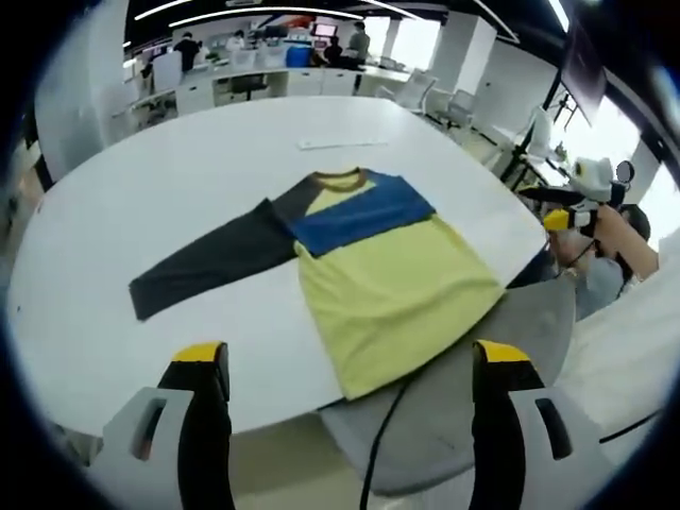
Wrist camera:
Input: Is the round white table at <160, 202> at a shallower depth than the thin pale strip at <343, 143>?
[A] Yes
[B] No
Output: [A] Yes
Input: Based on this photo, what's the distance between the long-sleeved shirt at <389, 282> and the thin pale strip at <343, 143>?
[A] 72.8 centimeters
[B] 48.0 centimeters
Output: [B] 48.0 centimeters
Input: Tell me how far into the scene the long-sleeved shirt at <389, 282> sits, measured from the camera.
[A] 122.1 centimeters
[B] 19.7 centimeters
[C] 66.5 centimeters
[D] 36.2 centimeters
Output: [D] 36.2 centimeters
Input: Camera-to-spot at pixel <380, 393> range?
[A] 15.3 centimeters
[B] 42.4 centimeters
[C] 25.5 centimeters
Output: [C] 25.5 centimeters
